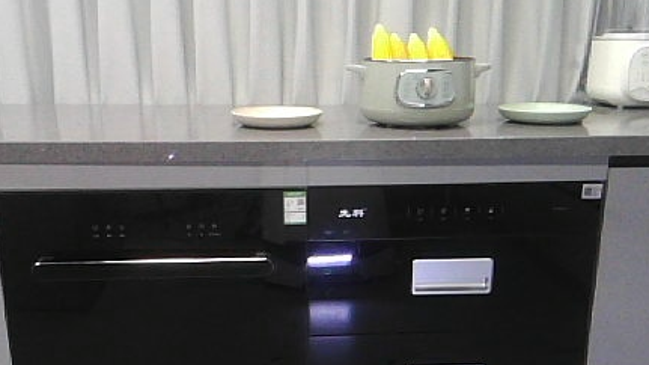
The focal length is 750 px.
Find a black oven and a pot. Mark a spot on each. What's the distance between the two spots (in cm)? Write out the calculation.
Black oven: pixel (169, 308), depth ≈ 144.3 cm
Pot: pixel (407, 92), depth ≈ 158.8 cm
Difference in the image plane ≈ 65.1 cm
Depth difference = 158.8 - 144.3 = 14.5 cm
Total distance = sqrt(difference in the image plane^2 + depth difference^2) = sqrt(65.1^2 + 14.5^2) = 66.7 cm
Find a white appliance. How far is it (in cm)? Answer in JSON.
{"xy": [637, 52], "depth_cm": 177.5}
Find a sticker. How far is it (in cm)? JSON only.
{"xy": [295, 201], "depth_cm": 141.8}
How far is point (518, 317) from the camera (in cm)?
153.5
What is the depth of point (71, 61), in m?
1.90
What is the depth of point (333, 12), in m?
1.98
